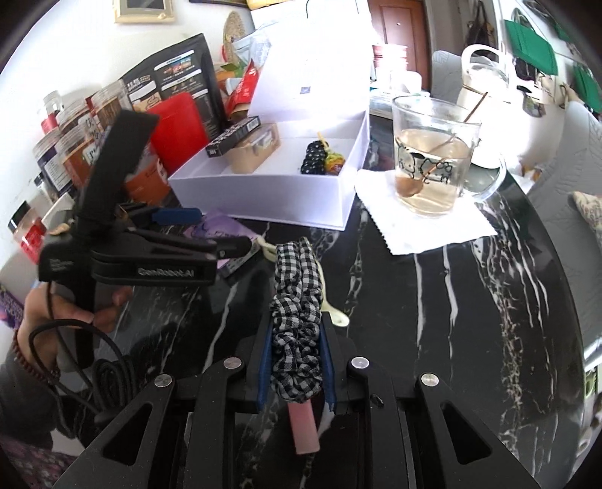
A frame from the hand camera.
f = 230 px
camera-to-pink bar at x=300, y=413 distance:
0.115 m
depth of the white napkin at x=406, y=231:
0.201 m
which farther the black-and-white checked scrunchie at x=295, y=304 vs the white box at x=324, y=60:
the white box
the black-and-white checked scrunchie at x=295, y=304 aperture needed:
0.023 m
